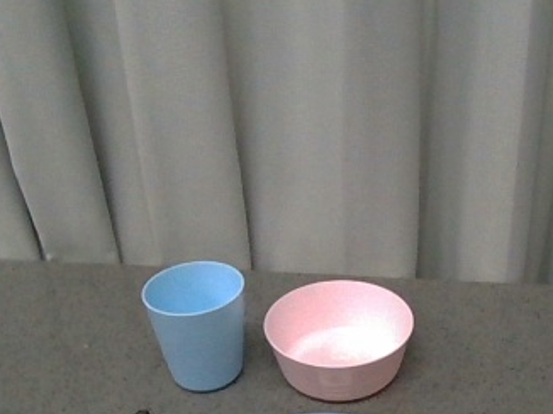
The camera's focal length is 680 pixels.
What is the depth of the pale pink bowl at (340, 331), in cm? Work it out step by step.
Physical span ≈ 11.2 cm
Opposite edges: (268, 341), (407, 341)
Span in pixels = 407 − 268 = 139 px
Depth = focal length × physical span / span in pixels = 680 × 11.2 / 139 = 54.8 cm
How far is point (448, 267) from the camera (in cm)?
70.0
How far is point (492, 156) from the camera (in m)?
0.623
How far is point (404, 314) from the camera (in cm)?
55.5
